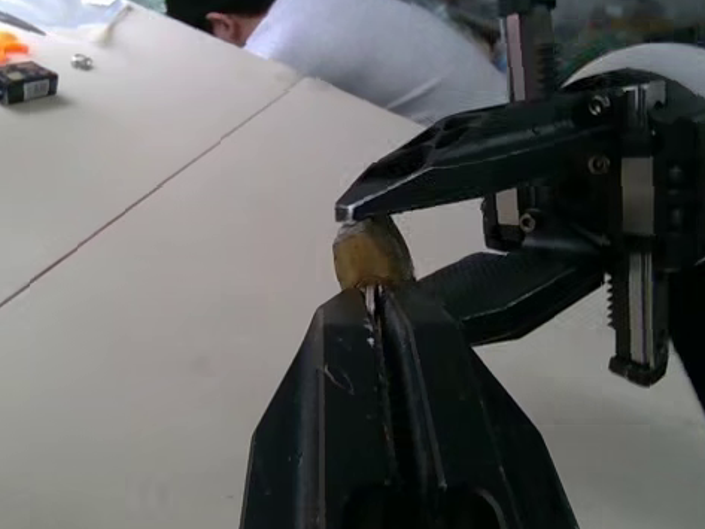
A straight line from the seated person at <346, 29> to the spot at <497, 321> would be 71cm long.
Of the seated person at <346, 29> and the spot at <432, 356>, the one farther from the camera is the seated person at <346, 29>.
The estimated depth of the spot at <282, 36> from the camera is 75cm.
